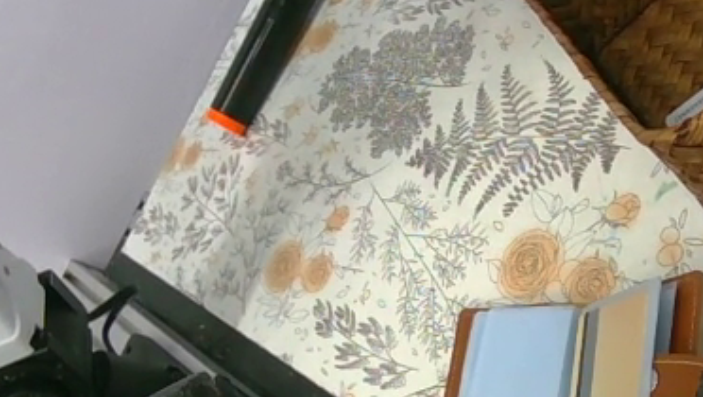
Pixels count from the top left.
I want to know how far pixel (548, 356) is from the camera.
That's 0.37 m.

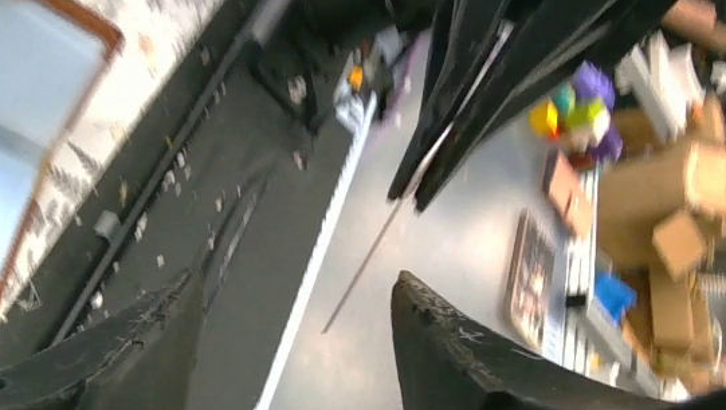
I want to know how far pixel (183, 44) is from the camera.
That's 0.36 m.

